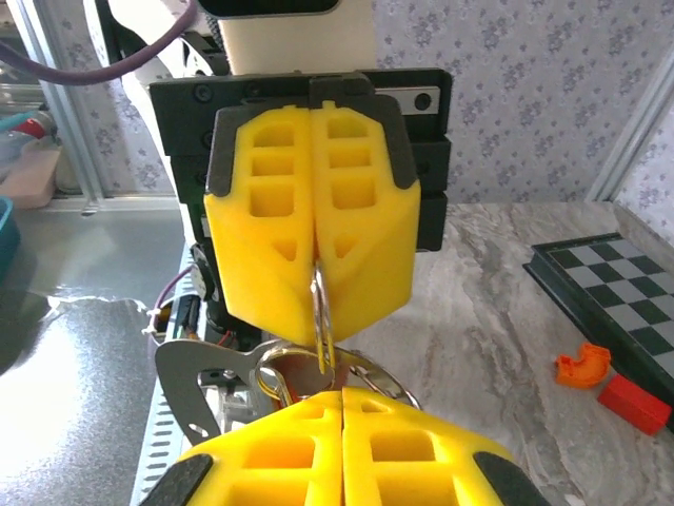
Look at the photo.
Seen from the camera, the point at [591, 334] lies at a depth of 55.3 cm.
Along the camera's viewing axis, the point at [158, 111] is 13.2 cm out.
The depth of the point at [439, 434] is 6.9 cm.
